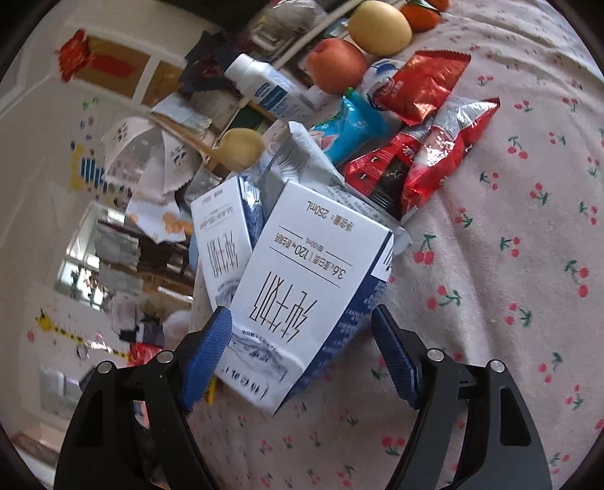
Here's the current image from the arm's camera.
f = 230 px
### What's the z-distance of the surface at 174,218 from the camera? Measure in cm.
126.4

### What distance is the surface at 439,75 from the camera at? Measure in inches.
4.2

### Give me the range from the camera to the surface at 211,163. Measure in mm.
1301

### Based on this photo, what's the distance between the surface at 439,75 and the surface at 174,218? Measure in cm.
146.0

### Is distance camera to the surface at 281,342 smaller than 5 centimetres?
no

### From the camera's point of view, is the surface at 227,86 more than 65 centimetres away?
yes

